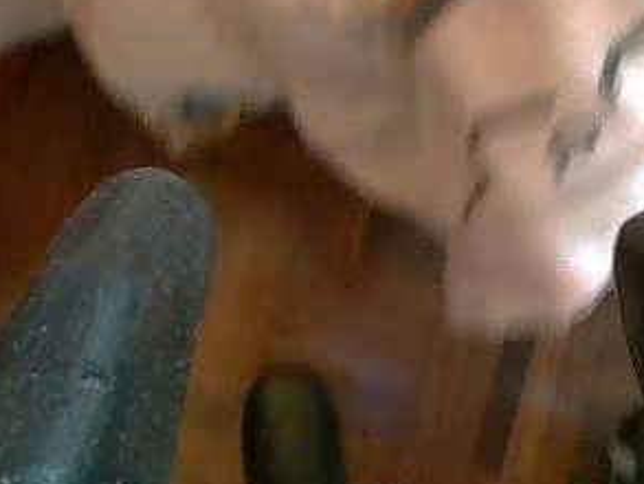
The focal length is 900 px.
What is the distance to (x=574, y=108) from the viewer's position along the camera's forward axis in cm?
24.4

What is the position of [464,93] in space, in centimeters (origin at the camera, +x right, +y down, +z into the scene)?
(4.1, -4.3, 25.4)

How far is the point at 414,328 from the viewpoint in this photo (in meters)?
0.666

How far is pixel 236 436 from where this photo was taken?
2.173 ft

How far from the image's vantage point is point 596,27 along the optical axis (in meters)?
0.233

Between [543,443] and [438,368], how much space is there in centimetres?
9.4

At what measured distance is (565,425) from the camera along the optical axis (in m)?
0.659

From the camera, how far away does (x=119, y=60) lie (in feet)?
1.205

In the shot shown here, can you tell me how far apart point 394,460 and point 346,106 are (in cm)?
37.7

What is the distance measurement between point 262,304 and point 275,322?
0.016 metres

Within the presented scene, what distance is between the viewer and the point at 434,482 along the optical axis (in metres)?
0.657

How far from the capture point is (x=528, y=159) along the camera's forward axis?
0.252 metres

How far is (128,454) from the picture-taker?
0.225ft

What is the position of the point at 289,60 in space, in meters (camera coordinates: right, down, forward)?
(-0.013, -0.068, 0.333)

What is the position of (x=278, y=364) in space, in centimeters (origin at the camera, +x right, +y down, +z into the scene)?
(-3.2, 8.9, 66.6)
